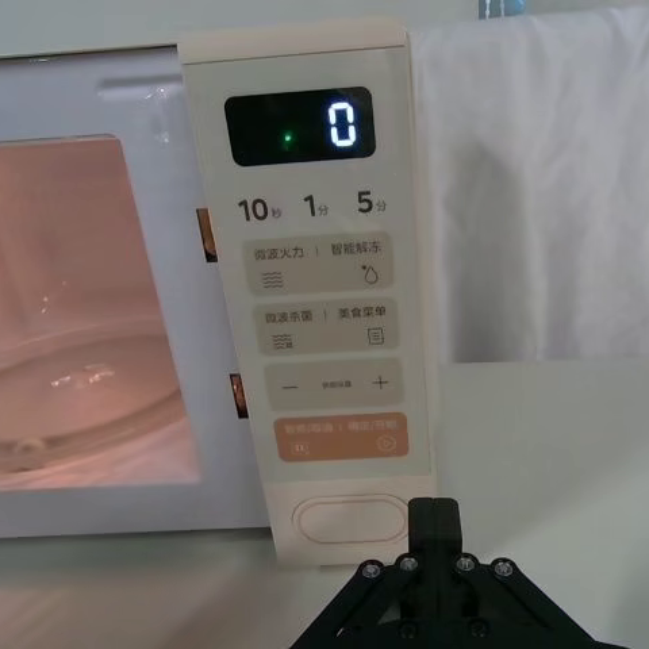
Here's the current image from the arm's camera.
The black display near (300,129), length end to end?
53 mm

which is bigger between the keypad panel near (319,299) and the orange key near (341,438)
the keypad panel

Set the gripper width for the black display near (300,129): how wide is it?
24 mm

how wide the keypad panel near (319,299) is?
80 mm

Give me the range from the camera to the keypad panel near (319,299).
213 mm

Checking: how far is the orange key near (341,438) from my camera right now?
236 mm

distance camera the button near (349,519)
253 mm

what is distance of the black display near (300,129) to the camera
190 mm

